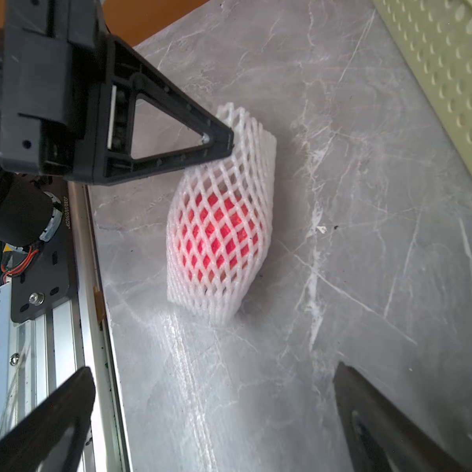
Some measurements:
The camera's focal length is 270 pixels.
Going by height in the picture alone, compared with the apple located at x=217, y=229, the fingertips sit lower.
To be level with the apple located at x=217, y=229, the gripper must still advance 9 centimeters.
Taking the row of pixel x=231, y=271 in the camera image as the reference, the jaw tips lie below it.
